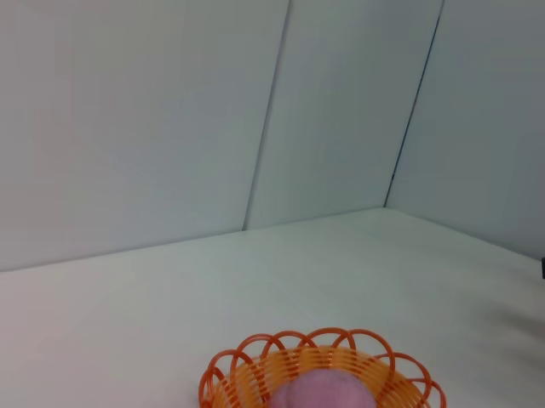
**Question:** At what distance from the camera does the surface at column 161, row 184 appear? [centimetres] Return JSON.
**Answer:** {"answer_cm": 57.5}

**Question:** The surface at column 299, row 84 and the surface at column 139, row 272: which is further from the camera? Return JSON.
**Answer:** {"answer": "surface at column 299, row 84"}

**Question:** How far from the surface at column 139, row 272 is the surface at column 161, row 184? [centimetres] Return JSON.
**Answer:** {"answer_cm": 10.6}

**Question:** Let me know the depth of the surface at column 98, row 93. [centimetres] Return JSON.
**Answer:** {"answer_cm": 48.4}

